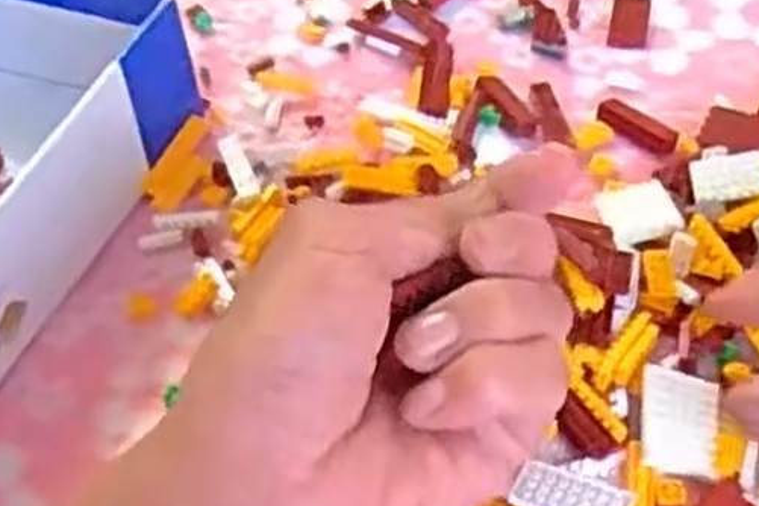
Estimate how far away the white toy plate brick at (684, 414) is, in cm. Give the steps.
Edge pixels: (678, 371), (678, 474)
Real size ≈ 3.1 cm
Apparent size = 474 - 371 = 103 px
Focal length ≈ 1160 px
Distance = focal length × real size / apparent size = 1160 × 3.1 / 103 = 34.9 cm
